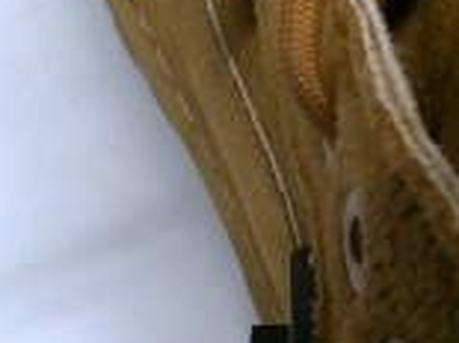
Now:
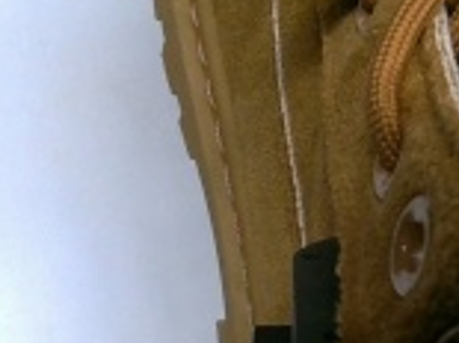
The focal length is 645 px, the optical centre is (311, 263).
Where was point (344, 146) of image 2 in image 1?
moved
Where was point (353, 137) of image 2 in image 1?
moved
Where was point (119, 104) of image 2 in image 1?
out of view
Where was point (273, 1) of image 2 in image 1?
moved
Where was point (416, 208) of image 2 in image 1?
moved
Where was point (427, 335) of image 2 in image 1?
on the gripper
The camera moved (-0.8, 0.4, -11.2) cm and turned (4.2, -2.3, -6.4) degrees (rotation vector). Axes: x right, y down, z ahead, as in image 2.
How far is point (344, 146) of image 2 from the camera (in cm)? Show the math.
Same point in image 1: it moved, so can't triangulate
Depth ~ 9.8 cm
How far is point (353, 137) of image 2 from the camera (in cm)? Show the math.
Same point in image 1: it moved, so can't triangulate
Depth ~ 9.6 cm
